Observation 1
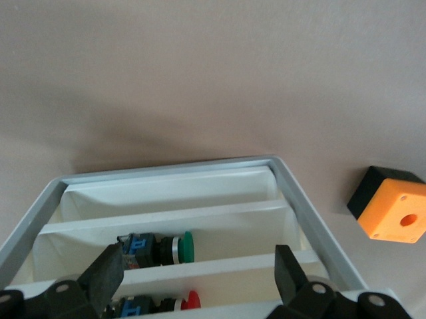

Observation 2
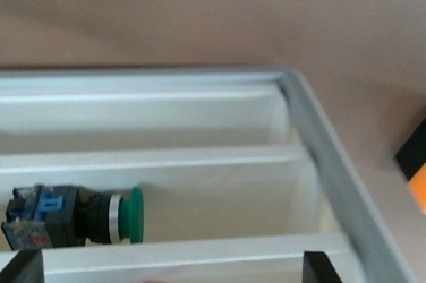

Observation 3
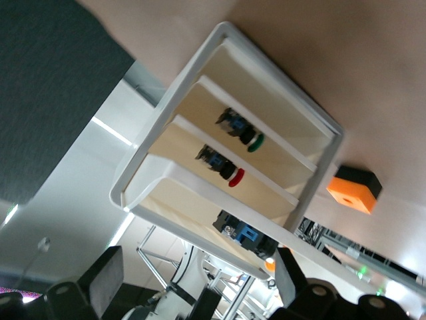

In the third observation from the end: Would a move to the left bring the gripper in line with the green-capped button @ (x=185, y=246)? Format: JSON {"value": true}
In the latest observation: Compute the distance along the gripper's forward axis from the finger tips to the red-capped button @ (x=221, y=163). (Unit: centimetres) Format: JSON {"value_cm": 24.3}
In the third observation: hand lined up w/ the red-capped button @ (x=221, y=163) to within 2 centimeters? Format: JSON {"value": false}
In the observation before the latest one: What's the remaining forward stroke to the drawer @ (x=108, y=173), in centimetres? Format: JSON {"value_cm": 9.5}
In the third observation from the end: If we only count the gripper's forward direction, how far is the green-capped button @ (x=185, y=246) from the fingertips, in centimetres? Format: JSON {"value_cm": 8.3}
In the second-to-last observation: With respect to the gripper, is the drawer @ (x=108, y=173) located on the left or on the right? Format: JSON {"value": "left"}
